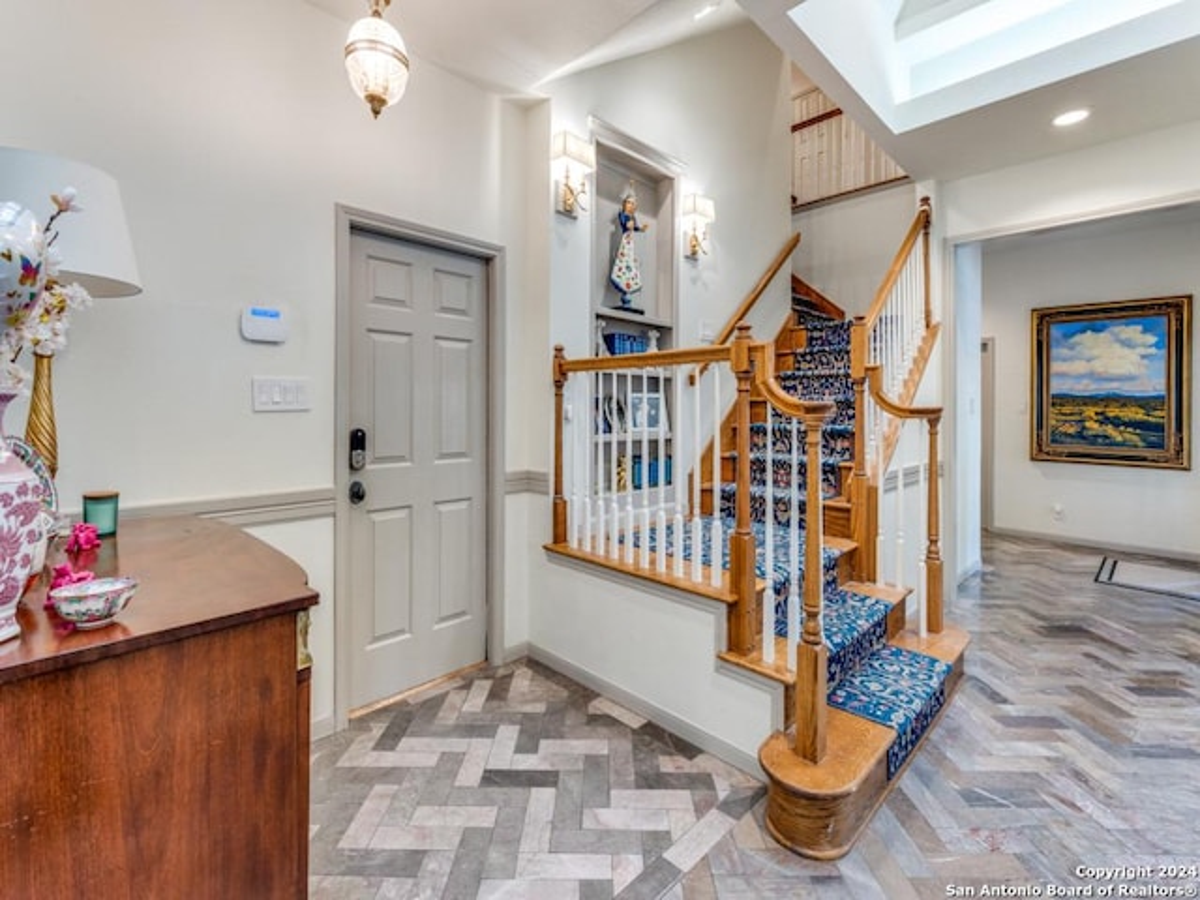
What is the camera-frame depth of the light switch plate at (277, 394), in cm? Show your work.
Edges: (250, 394), (310, 394)
Real size parallel to the image plane: about 21.9 cm
Size in the image = 310 - 250 = 60 px
Focal length: about 580 px
Depth = focal length * real size / size in the image = 580 * 21.9 / 60 = 211.7 cm
